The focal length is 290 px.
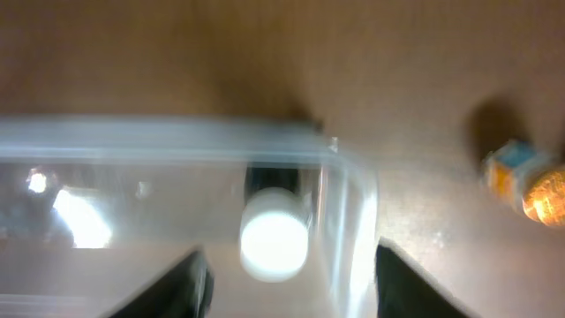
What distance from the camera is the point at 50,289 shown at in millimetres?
284

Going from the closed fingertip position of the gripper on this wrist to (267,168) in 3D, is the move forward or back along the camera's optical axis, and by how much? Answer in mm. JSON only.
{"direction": "forward", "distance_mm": 71}

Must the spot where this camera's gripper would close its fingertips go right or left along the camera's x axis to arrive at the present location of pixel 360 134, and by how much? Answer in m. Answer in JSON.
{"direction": "right", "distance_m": 0.064}

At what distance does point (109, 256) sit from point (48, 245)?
58 millimetres

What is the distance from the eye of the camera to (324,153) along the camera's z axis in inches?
9.12

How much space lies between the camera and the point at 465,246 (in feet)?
0.850

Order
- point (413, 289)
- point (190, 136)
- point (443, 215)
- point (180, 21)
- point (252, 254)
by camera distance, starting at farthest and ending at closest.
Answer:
point (443, 215) > point (190, 136) > point (180, 21) > point (252, 254) > point (413, 289)

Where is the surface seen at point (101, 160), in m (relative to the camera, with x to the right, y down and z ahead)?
(-0.149, 0.002, 0.237)

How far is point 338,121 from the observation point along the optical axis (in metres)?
0.223

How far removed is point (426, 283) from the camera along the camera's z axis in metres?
0.068

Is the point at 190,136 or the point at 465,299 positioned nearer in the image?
the point at 190,136

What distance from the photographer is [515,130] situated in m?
0.222

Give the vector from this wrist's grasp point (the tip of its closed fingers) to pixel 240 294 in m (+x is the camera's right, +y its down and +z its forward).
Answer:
(-0.039, 0.100, 0.187)

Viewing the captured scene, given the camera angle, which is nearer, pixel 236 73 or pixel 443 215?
pixel 236 73

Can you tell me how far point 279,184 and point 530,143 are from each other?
8.40 inches

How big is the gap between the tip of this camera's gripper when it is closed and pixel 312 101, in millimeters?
148

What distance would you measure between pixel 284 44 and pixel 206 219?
0.525 ft

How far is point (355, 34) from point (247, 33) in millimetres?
76

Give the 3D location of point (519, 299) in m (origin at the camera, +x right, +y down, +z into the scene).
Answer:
(0.236, 0.140, 0.279)

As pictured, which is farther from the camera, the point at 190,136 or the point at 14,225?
the point at 14,225

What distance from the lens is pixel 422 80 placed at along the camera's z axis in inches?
8.32

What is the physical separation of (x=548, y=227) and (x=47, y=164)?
43.8 centimetres

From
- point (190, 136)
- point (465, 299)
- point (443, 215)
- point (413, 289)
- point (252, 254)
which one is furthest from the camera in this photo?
point (465, 299)

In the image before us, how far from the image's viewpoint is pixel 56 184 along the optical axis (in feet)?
0.802

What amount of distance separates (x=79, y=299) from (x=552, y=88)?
0.459 meters

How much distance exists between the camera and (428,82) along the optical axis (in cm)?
21.2

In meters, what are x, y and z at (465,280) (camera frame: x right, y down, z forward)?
(0.178, 0.118, 0.272)
